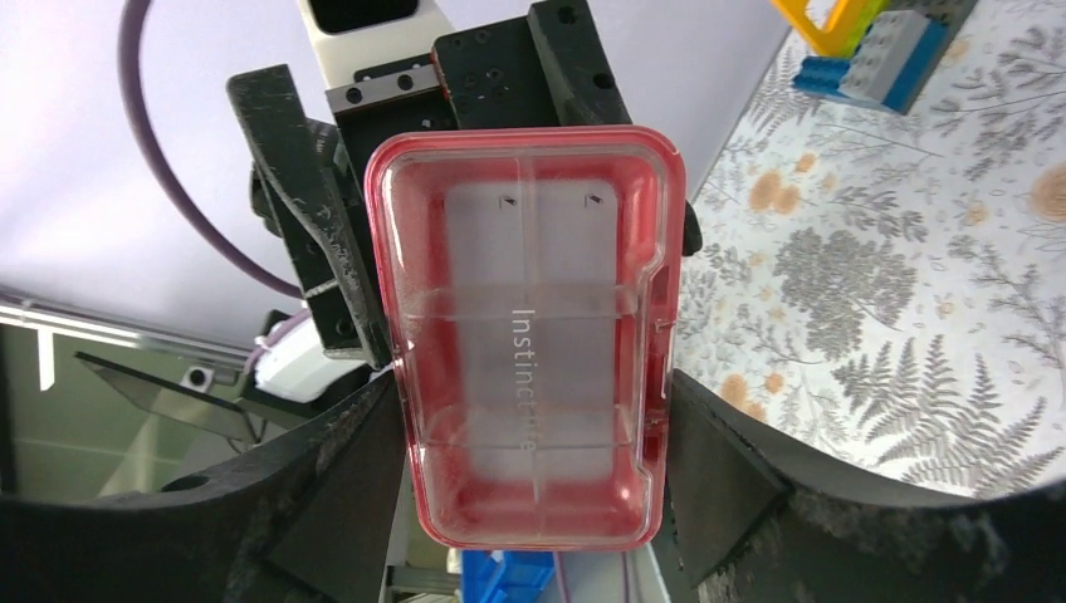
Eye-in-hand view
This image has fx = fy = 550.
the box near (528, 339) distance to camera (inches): 5
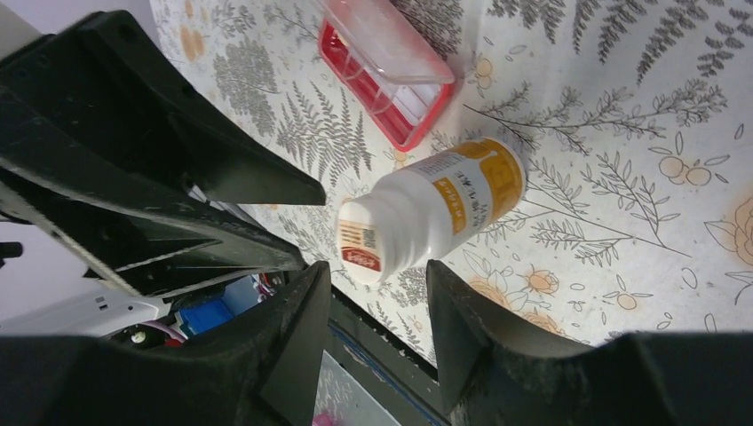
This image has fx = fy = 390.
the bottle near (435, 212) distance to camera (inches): 7
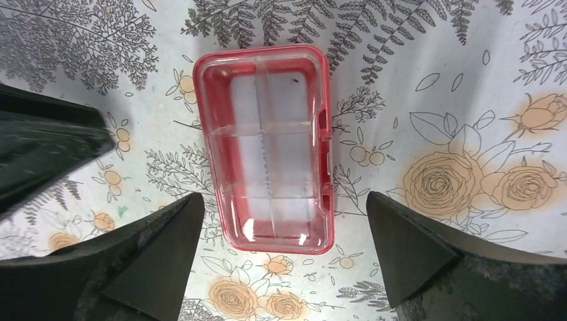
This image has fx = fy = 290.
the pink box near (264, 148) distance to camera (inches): 7
